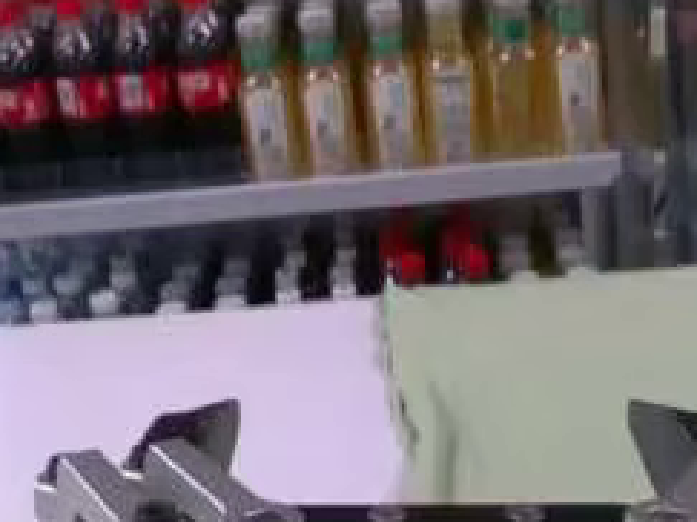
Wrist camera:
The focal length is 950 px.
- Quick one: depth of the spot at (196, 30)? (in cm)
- Looks like 106.1 centimeters.
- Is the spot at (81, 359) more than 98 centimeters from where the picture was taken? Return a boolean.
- false
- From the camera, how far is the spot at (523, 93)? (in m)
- About 1.085 meters.
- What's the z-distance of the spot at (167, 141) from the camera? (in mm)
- Somewhere near 1114 millimeters.
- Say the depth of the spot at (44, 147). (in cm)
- Close to 111.5 centimeters.
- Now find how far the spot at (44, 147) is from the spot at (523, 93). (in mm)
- approx 568 millimeters
